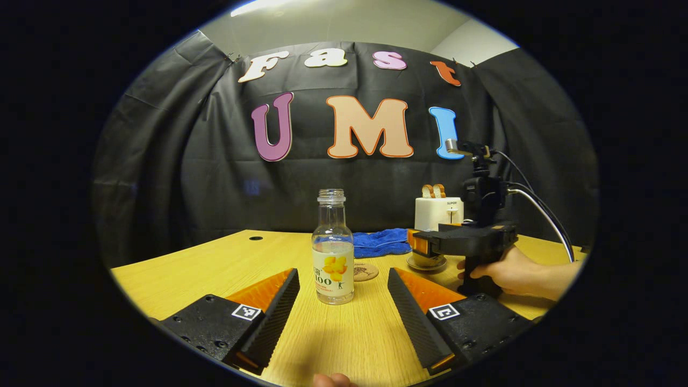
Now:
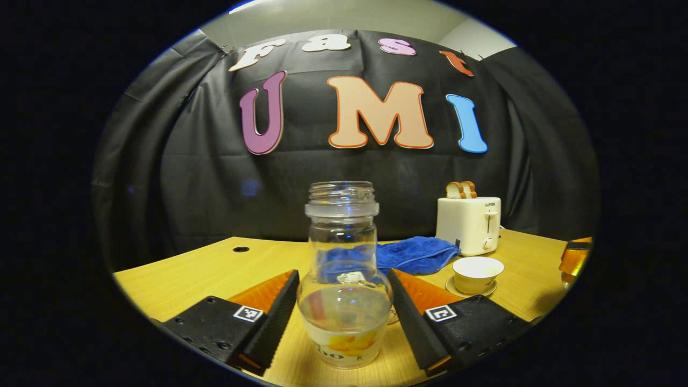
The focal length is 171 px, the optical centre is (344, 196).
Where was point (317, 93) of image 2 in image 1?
[318, 110]
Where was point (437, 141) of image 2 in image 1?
[417, 150]
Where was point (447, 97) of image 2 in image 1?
[430, 109]
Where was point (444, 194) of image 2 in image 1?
[420, 195]
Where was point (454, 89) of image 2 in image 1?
[438, 101]
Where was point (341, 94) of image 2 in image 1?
[337, 112]
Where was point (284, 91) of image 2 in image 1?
[291, 109]
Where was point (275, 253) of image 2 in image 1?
[284, 241]
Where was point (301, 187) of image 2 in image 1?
[306, 189]
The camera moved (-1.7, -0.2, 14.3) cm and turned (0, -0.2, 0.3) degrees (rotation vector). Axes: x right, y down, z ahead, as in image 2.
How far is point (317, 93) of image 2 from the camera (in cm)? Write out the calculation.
Same point in image 1: (318, 110)
Lens distortion: too large to triangulate
Depth: about 49.7 cm
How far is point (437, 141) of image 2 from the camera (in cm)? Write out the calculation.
Same point in image 1: (417, 150)
Lens distortion: too large to triangulate
Depth: about 52.0 cm
